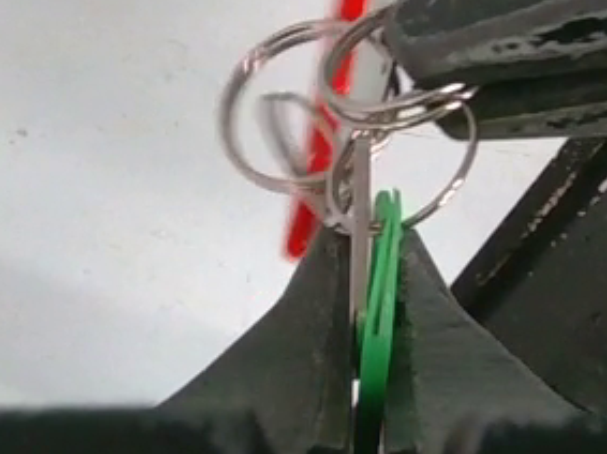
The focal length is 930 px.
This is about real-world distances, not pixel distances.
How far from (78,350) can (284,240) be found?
118mm

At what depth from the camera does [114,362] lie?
0.457 meters

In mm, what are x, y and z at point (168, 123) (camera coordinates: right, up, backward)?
(-54, 43, -381)

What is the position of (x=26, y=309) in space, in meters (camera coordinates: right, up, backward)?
(-0.125, -0.036, -0.441)

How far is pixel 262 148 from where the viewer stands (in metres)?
0.386

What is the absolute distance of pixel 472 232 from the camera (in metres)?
0.403

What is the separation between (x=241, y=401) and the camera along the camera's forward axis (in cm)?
7.9

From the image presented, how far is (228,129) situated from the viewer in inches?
14.68

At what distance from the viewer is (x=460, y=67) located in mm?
96

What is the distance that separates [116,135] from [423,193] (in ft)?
0.426

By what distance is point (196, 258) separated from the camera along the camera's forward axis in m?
0.419

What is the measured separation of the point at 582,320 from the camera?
1.389 feet

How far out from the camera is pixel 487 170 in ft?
1.262

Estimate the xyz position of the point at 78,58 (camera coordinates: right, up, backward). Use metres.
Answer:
(-0.088, 0.067, -0.366)
